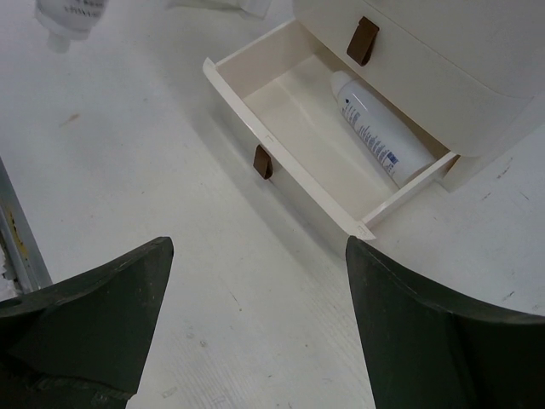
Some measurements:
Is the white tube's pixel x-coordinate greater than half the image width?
yes
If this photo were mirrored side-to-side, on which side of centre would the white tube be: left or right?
left
